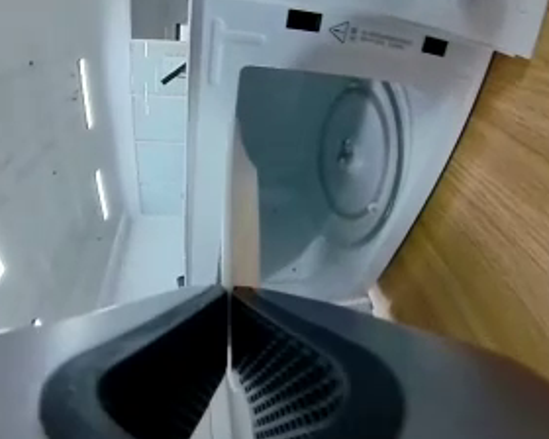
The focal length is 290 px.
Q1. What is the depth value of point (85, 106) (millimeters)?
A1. 4154 mm

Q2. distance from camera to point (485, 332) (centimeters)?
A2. 25.3 cm

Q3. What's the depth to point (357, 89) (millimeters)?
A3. 346 mm

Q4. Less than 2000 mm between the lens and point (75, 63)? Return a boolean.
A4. false

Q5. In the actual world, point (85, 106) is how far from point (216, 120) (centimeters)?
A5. 539.3 cm

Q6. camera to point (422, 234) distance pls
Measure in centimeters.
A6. 33.1 cm

